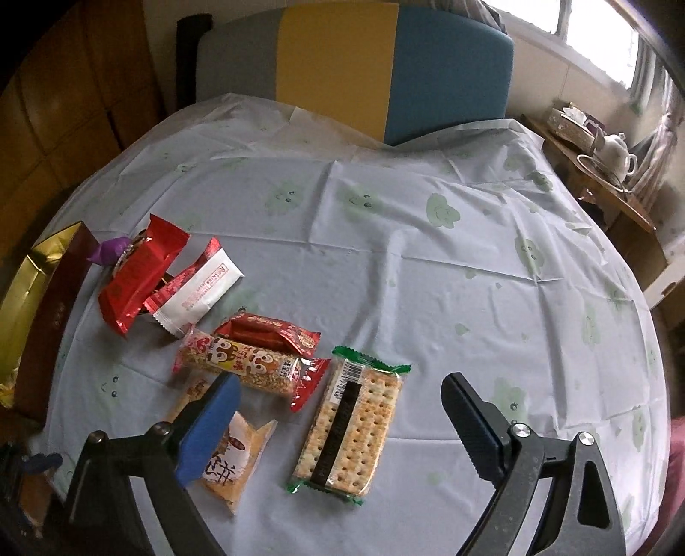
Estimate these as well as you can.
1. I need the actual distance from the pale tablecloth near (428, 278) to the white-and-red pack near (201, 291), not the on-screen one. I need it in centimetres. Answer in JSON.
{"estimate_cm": 20.5}
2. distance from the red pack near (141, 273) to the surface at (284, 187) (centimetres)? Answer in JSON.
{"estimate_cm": 20.5}
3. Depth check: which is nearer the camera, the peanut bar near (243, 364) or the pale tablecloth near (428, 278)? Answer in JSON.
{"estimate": "peanut bar"}
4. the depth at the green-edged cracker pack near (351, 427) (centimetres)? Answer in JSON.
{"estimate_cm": 15.4}
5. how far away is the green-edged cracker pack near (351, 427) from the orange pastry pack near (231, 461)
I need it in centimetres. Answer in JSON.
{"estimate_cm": 8.0}
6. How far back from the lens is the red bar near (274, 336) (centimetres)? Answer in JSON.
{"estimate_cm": 18.3}
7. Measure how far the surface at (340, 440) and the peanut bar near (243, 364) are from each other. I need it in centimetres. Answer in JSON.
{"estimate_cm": 8.1}
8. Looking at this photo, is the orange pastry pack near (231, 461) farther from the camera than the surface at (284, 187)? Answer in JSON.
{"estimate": false}
